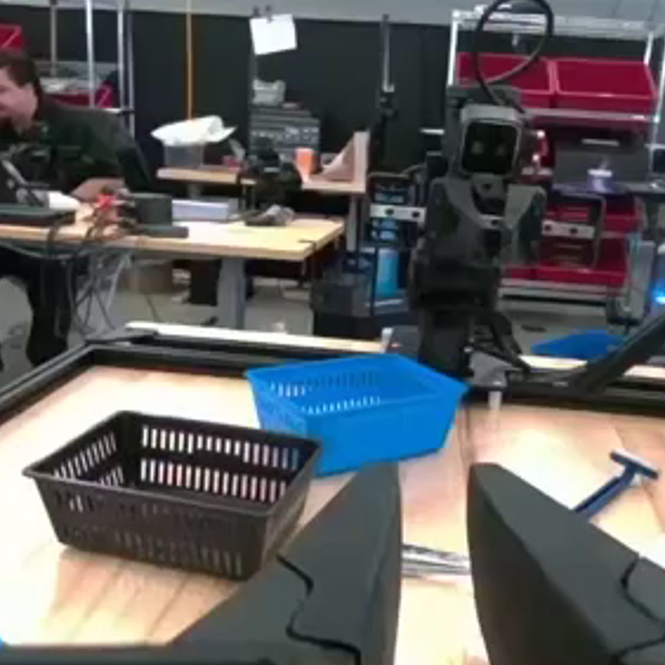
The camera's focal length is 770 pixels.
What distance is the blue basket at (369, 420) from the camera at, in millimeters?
573 millimeters.

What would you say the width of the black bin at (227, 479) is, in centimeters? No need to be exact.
16 centimeters.

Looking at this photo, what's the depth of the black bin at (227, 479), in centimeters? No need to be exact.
53 centimeters.

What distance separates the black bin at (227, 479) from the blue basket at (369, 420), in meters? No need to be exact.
0.11 meters.

